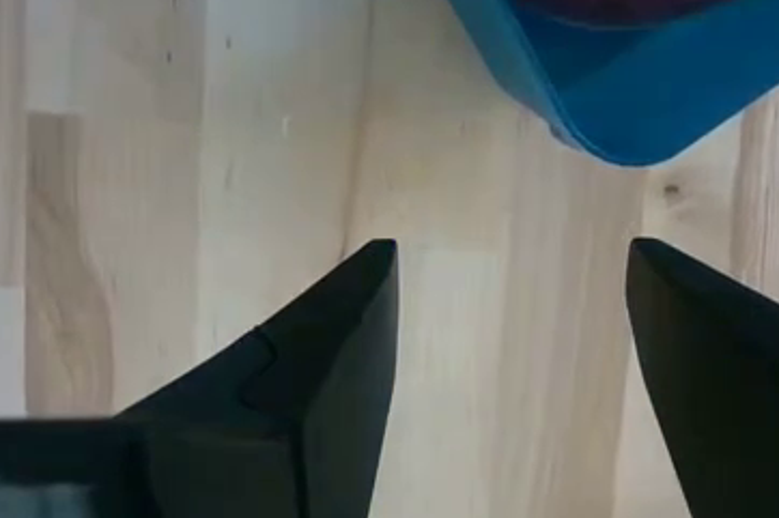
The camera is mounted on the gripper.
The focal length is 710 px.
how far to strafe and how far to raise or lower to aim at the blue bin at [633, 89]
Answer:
right 1.4 inches, up 0.3 inches
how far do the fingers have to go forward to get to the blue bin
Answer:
approximately 3.4 inches
